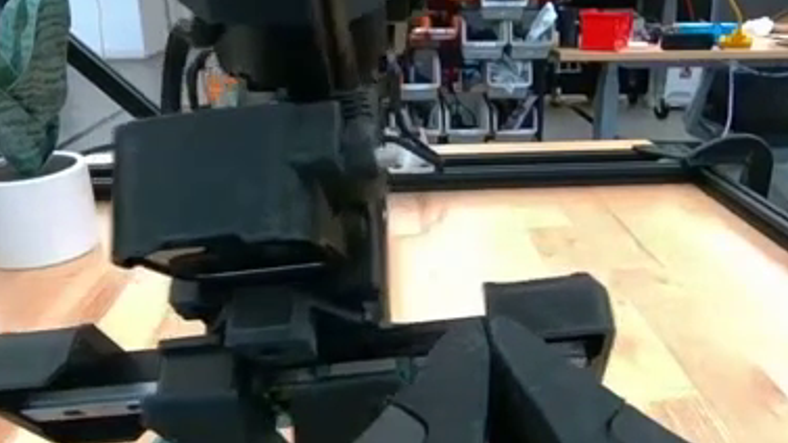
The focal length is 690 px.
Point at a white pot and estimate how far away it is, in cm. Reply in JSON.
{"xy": [32, 214], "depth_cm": 52.3}
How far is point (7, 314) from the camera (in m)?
0.472
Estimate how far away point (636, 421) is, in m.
0.071
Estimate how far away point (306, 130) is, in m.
0.156
